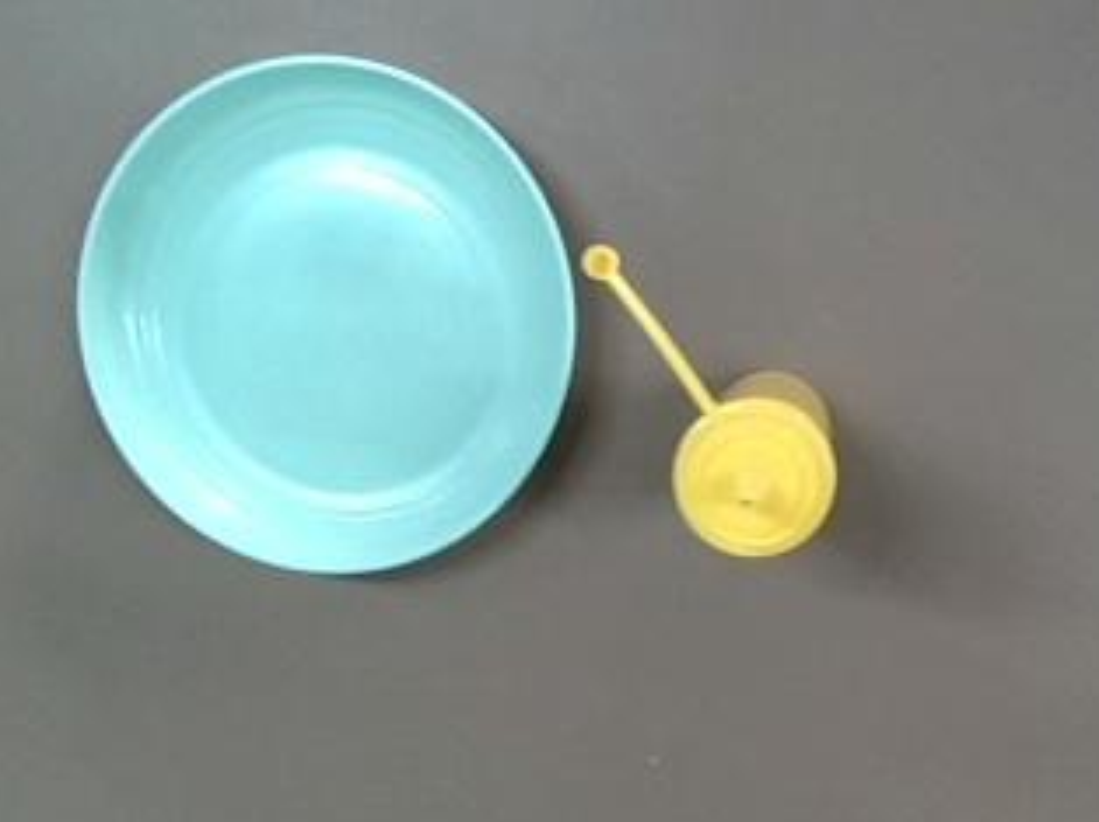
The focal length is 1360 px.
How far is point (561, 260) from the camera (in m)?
0.508
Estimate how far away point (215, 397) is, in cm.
54.8
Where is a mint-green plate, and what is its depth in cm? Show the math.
Position in the image: (323, 271)
Edges: (325, 57), (325, 571)
Apparent size = 571 - 57 = 514 px
True size ~ 19.9 cm
Depth = focal length * true size / apparent size = 1360 * 19.9 / 514 = 52.7 cm
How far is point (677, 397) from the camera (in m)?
0.540
